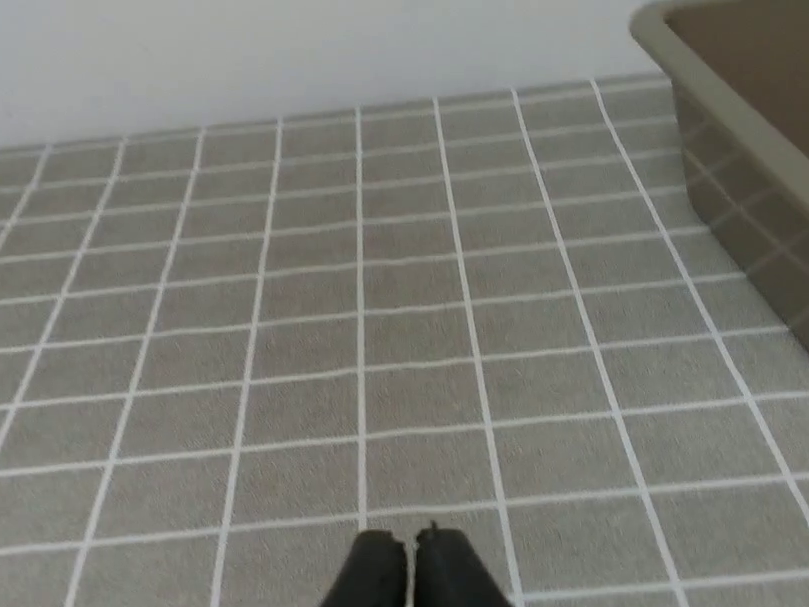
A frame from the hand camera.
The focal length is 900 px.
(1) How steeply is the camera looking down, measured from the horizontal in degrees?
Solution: 36
